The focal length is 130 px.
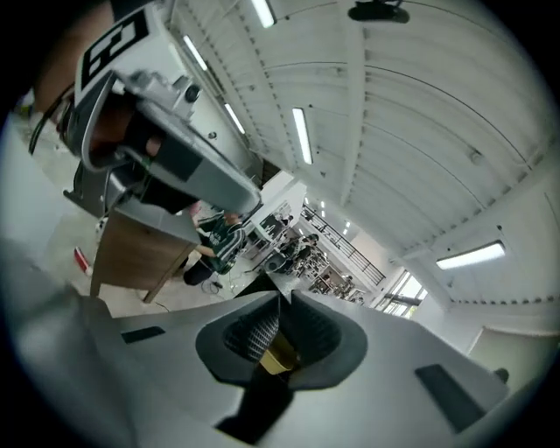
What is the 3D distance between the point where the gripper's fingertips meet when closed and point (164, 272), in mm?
962

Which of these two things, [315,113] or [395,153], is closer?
[395,153]

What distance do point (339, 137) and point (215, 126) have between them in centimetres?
462.4

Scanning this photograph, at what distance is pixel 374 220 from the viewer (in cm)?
289.0

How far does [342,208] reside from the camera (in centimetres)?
343.0

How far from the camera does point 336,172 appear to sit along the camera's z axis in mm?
2858

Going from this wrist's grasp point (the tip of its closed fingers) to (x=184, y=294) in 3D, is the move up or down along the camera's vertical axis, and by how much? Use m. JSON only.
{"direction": "down", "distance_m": 0.659}

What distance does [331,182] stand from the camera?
334.0 centimetres

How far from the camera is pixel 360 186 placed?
2520 mm

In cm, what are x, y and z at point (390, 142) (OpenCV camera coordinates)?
(144.5, -112.6, 131.8)

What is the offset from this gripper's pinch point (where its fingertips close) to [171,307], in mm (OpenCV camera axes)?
(-989, 675, 757)

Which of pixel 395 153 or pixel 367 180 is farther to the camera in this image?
pixel 367 180

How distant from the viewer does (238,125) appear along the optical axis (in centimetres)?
409.0

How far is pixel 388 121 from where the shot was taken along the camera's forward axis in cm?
112.6

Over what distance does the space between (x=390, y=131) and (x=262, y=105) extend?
125.07 inches

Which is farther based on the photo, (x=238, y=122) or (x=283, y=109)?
(x=238, y=122)

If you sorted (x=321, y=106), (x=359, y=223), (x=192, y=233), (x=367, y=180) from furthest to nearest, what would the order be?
(x=359, y=223) > (x=367, y=180) > (x=321, y=106) > (x=192, y=233)

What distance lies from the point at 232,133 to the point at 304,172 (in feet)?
11.156

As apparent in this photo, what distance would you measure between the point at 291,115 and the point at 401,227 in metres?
3.335

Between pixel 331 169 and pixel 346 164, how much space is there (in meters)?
0.759

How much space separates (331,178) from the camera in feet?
10.472

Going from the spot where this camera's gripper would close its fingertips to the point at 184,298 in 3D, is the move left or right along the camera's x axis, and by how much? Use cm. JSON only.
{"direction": "left", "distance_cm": 99.2}

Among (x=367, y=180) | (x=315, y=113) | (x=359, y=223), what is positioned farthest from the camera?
(x=359, y=223)

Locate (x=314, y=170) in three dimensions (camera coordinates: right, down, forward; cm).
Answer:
(88.9, -157.1, 353.0)

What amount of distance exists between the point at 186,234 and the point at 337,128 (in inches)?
101.03

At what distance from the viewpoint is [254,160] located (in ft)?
18.606

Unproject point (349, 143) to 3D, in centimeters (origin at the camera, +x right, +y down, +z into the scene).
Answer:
(105.1, -129.7, 178.0)
